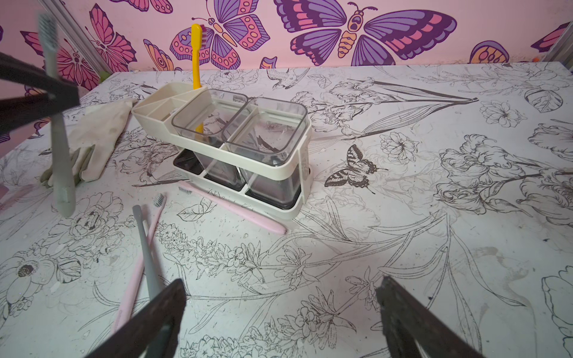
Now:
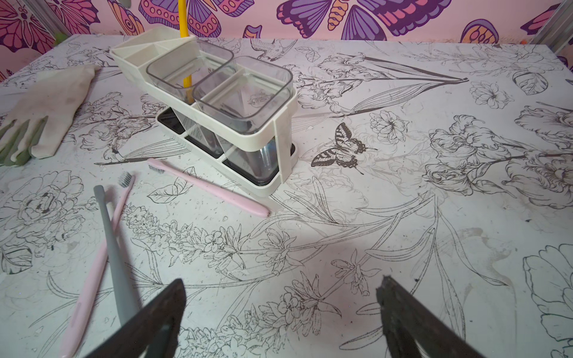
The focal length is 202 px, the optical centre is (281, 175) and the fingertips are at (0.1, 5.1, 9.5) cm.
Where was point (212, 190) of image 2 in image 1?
[234, 209]
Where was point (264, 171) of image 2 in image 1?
[287, 195]
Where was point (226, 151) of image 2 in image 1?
[248, 180]
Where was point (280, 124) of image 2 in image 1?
[302, 153]
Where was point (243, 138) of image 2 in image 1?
[271, 169]
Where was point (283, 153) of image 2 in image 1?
[305, 179]
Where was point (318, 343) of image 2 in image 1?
[334, 356]
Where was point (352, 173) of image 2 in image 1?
[364, 193]
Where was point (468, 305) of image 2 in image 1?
[485, 324]
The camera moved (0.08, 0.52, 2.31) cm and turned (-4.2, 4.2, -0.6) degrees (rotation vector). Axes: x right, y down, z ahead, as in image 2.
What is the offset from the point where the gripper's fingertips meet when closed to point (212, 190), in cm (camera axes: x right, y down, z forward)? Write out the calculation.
Match in image 1: (234, 209)
Lens distortion: small
Corrected for the turn = (234, 209) rotated by (4.2, -4.2, 0.6) degrees = (218, 194)
Disparity in x = 218 - 212 = 6 px, too small to triangulate
Depth by eye ≈ 25.0 cm
Right of the camera ≈ -8.5 cm
Down from the camera ≈ 1.7 cm
From the fingertips = (right, down, depth) - fingertips = (-8.5, 1.7, 25.0) - (0.1, 5.1, 9.5) = (-8.6, -3.4, 15.5) cm
If I closed now, would that point be between the fingertips? no
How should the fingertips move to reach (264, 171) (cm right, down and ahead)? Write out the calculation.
Match in image 1: (287, 195)
Lens distortion: small
Corrected for the turn = (287, 195) rotated by (4.2, -4.2, 0.6) degrees = (272, 180)
Disparity in y = 180 - 171 = 9 px, too small to triangulate
Depth by eye ≈ 22.9 cm
Right of the camera = (x - centre x) * depth / focal length = (264 - 281) * 22.9 / 202 = -1.9 cm
Down from the camera = (y - centre y) * depth / focal length = (171 - 175) * 22.9 / 202 = -0.5 cm
From the fingertips = (right, down, depth) - fingertips = (-1.9, -0.5, 22.9) - (0.1, 5.1, 9.5) = (-2.0, -5.6, 13.4) cm
If I closed now, would that point be between the fingertips? no
